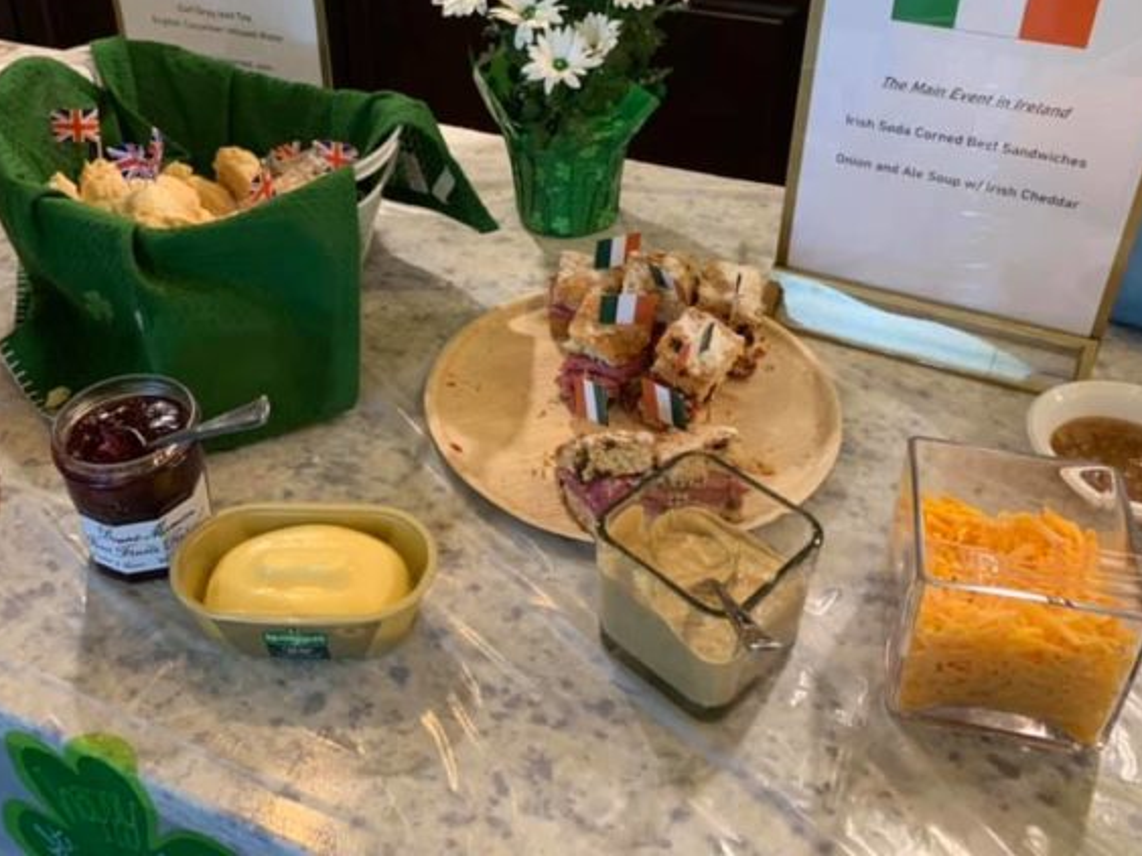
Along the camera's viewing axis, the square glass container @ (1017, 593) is 77.2 centimeters out.
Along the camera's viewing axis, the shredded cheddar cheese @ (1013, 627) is 77.2 centimeters out.
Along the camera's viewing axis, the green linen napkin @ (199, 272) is 92.3 centimeters out.
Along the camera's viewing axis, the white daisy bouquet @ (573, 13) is 106.6 centimeters out.
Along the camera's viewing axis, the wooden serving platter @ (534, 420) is 97.7 centimeters out.
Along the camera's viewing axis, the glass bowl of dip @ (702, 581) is 81.7 centimeters out.
